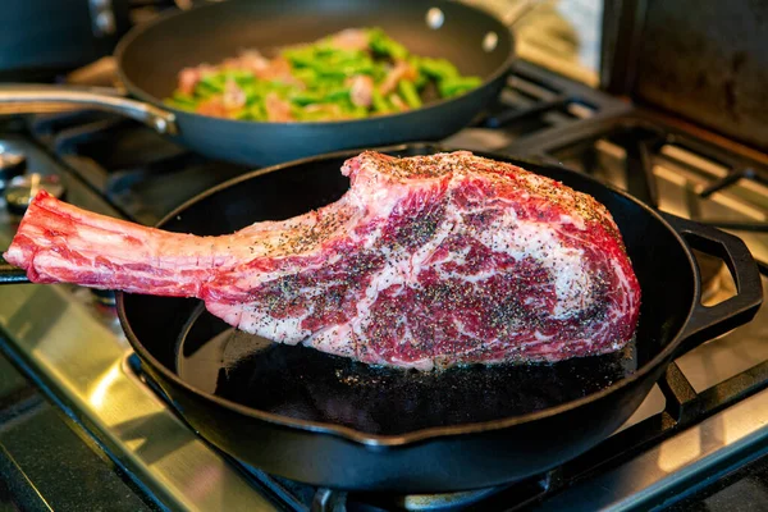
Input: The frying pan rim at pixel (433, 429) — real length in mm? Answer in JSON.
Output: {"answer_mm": 263}
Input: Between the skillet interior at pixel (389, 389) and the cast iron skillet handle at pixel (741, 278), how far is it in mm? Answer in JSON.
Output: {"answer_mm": 206}
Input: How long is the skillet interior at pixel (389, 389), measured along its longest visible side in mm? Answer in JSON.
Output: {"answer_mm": 323}
